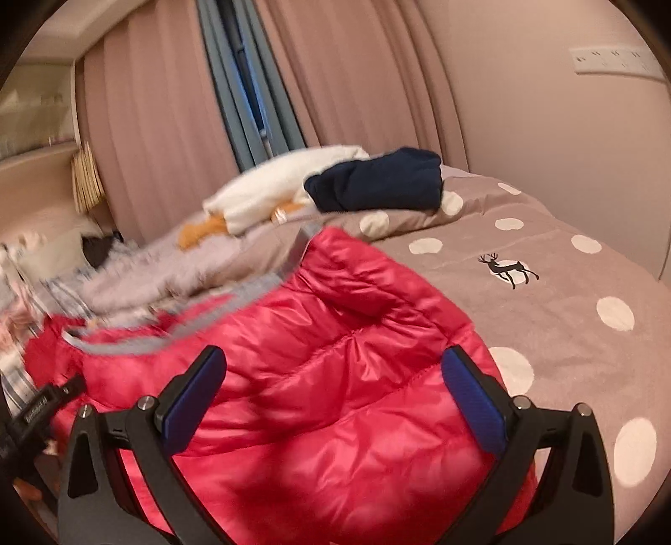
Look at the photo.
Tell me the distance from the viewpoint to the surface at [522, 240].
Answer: ~38.6 cm
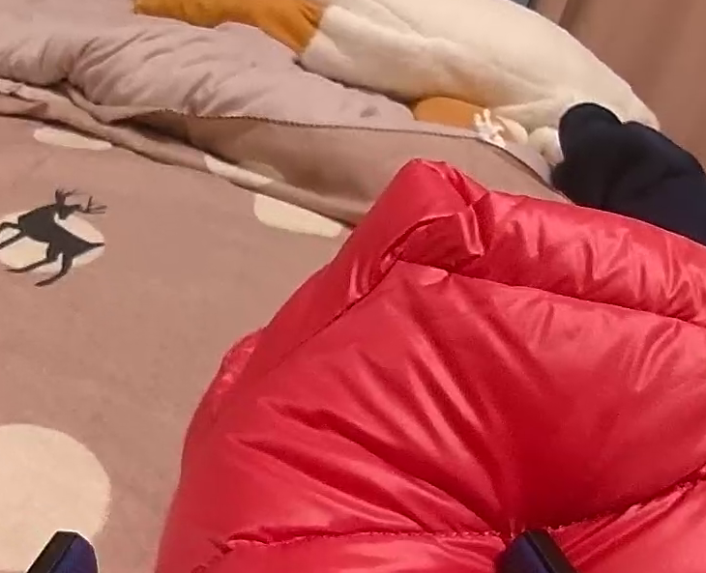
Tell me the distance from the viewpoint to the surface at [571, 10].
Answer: ~114.3 cm
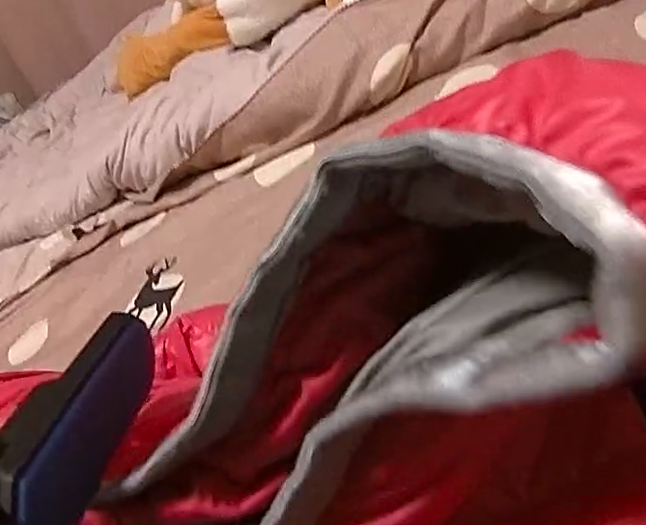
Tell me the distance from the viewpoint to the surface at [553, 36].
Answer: ~51.2 cm
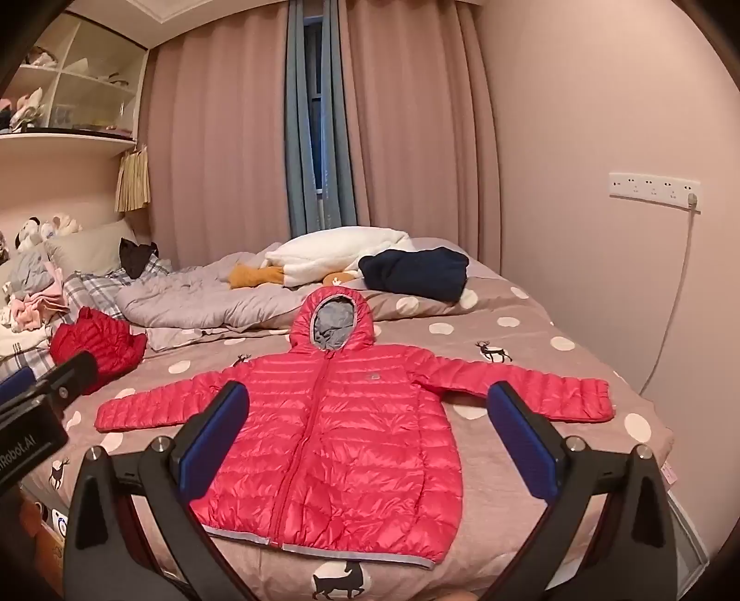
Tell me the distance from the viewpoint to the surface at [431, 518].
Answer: ~25.1 cm
